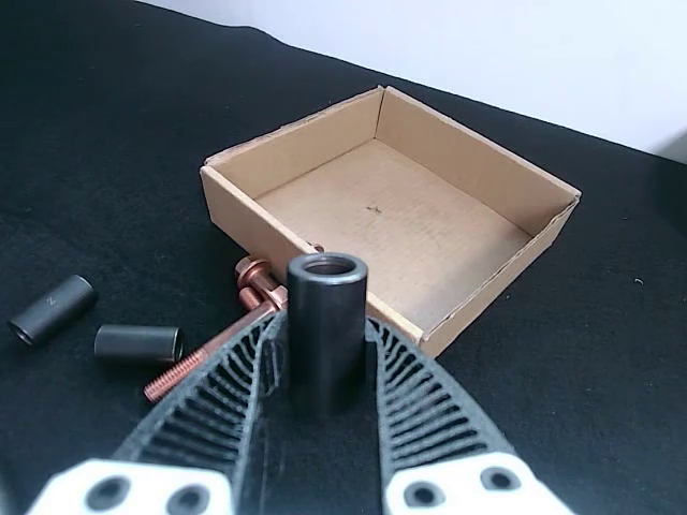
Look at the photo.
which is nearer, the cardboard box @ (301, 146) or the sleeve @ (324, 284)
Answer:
The sleeve.
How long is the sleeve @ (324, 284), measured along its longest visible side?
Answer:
40 millimeters.
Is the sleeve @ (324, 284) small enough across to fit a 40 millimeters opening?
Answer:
yes
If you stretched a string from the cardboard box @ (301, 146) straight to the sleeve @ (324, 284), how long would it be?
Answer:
The distance is about 230 millimeters.
